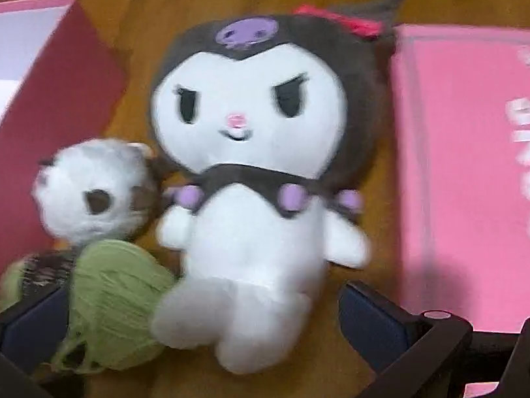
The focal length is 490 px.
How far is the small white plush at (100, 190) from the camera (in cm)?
33.9
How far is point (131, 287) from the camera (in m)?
0.27
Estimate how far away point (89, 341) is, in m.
0.26
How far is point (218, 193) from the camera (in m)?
0.27
